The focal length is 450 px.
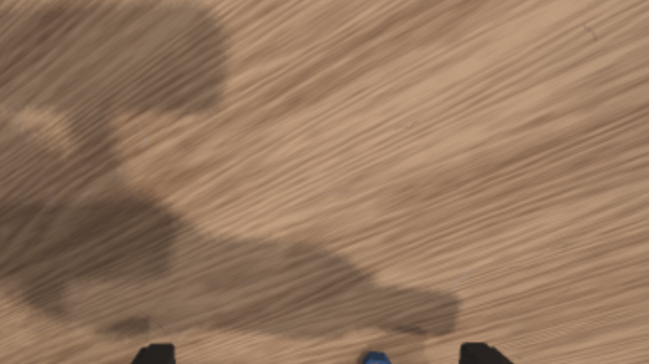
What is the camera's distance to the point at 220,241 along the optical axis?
0.164 m

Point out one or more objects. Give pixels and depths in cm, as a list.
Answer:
- nut (376, 359): 17.2 cm

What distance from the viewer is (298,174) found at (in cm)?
15.3

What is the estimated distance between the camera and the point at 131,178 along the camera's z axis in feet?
0.517

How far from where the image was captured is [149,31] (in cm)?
14.0

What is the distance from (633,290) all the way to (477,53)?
0.093 metres

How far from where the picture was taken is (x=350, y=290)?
167 millimetres

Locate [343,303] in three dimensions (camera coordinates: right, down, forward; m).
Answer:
(0.006, 0.047, 0.169)

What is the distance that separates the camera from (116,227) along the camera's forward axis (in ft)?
0.542

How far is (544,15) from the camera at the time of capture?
134mm

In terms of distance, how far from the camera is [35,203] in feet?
0.538

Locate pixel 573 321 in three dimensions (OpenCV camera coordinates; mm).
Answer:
(83, 48, 165)
